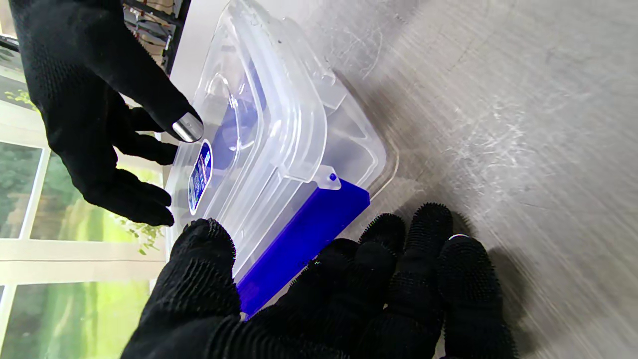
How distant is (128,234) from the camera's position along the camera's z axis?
20.12 inches

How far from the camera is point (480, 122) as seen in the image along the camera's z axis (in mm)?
113

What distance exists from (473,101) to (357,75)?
0.075 metres

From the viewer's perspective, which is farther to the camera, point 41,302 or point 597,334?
point 41,302

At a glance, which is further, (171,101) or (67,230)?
(67,230)

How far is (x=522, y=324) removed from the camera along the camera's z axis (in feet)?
0.316

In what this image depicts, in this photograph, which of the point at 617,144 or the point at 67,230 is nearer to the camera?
the point at 617,144

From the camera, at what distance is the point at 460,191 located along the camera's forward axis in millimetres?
117

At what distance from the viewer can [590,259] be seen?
0.085m

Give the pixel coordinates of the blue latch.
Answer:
[304, 240]

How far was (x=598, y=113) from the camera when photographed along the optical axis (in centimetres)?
8.6

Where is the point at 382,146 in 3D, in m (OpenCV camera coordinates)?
(0.038, -0.024, 0.148)

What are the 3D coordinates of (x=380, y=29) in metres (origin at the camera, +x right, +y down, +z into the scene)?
(0.040, -0.094, 0.158)

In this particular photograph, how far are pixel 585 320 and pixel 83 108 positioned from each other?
8.52 inches

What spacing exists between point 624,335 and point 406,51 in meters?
0.139

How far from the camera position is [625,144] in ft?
0.264

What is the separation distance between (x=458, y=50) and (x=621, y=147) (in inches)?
2.78

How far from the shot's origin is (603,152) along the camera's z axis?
8.4cm
